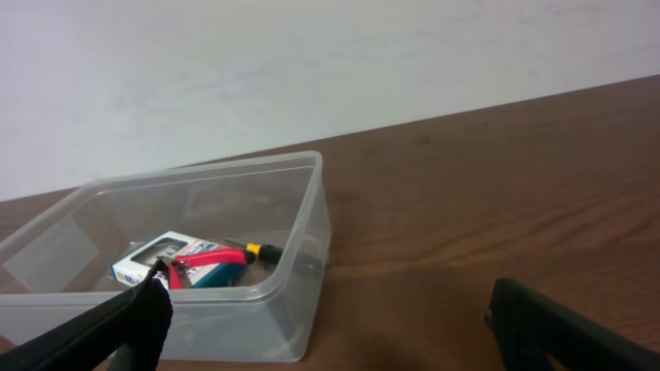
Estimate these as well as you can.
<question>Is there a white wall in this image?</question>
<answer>yes</answer>
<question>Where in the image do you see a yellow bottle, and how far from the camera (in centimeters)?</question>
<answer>I don't see the yellow bottle anywhere in the frame.</answer>
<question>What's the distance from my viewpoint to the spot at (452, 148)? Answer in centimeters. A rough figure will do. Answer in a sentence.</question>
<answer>In camera coordinates, the spot at (452, 148) has a depth of 49 centimetres.</answer>
